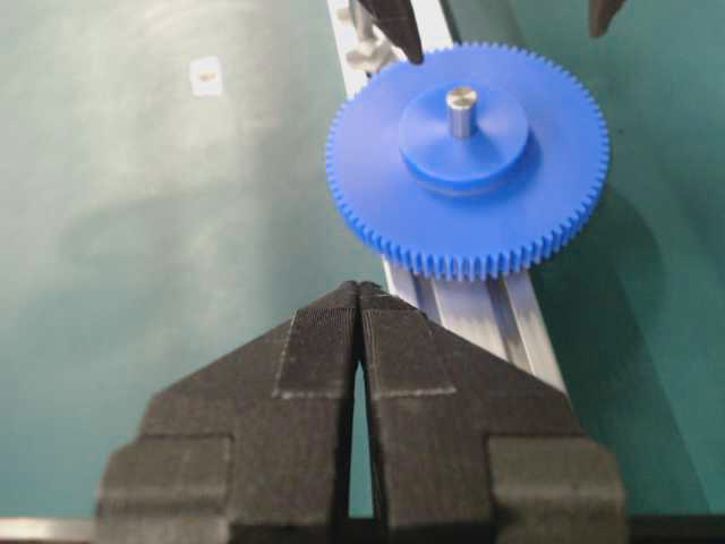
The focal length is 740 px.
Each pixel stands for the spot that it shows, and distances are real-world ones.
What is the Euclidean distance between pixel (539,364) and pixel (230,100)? approx. 235 mm
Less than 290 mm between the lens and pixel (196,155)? no
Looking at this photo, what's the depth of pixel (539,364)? approx. 297 mm
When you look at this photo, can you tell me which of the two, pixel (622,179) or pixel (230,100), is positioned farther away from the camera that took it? pixel (230,100)
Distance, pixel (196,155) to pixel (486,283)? approx. 179 mm
